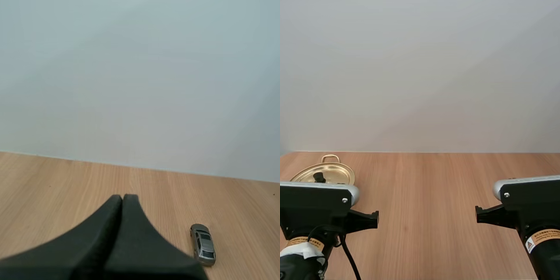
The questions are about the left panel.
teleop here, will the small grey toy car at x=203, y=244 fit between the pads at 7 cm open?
Yes.

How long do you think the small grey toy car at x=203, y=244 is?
close to 6.1 cm

